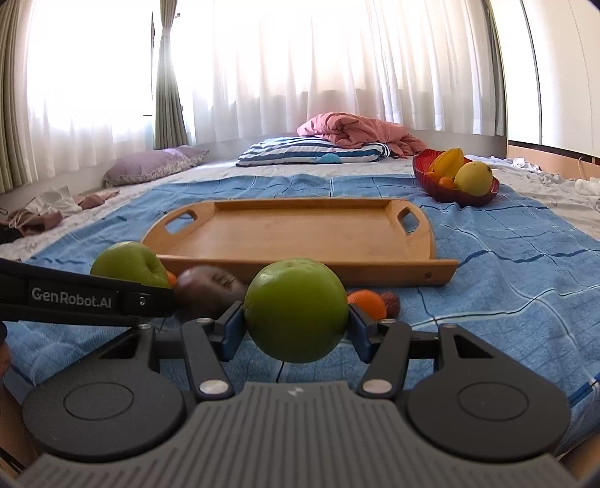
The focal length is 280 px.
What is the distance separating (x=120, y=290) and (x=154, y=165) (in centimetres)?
146.1

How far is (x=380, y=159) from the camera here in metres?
1.250

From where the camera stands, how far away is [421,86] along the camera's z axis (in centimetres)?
149.6

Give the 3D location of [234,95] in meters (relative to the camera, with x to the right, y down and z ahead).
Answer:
(-0.418, -0.971, 1.689)

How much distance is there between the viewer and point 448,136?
5.150ft

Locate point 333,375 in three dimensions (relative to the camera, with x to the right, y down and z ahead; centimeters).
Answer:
(2.3, 8.4, 15.6)

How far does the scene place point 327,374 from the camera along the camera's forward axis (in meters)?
0.157

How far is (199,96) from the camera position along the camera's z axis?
1.698 meters

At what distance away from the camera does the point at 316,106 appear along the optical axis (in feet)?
5.433

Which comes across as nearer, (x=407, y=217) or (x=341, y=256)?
(x=341, y=256)

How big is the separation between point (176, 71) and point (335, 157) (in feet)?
4.524

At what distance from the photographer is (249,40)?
150.7cm

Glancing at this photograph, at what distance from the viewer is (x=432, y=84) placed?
1.469 meters

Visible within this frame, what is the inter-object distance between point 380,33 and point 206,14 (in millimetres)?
1210

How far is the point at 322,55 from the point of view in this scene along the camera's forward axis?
4.979 feet

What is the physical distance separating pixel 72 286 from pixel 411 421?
0.124 m

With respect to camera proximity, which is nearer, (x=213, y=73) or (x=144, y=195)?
(x=144, y=195)

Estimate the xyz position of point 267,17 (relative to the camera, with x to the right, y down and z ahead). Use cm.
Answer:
(-19.6, -147.3, 142.9)

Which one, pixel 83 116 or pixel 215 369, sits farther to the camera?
pixel 83 116

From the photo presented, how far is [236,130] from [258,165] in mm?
637

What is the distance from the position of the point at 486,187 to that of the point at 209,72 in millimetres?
1830

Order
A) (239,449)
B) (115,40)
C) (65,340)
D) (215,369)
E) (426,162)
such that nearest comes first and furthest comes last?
(239,449)
(215,369)
(65,340)
(426,162)
(115,40)

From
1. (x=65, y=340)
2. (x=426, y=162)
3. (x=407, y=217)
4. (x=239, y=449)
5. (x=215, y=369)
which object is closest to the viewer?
(x=239, y=449)
